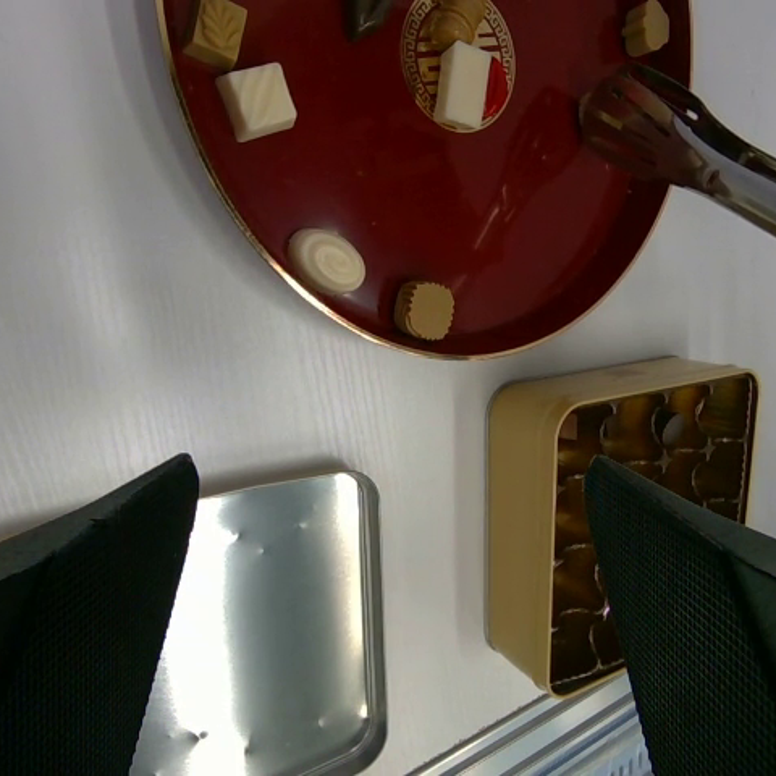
**Question:** What depth does the camera see the red plate at (508, 214) at? Use cm. No need to be exact.
**Answer:** 35cm

**Question:** check: width of the cream swirl round at (332, 267) < 2.2cm? Yes or no?
**Answer:** no

**Question:** What's the range from the camera to the cream swirl round at (332, 267)? Use cm. No need to be exact.
**Answer:** 29cm

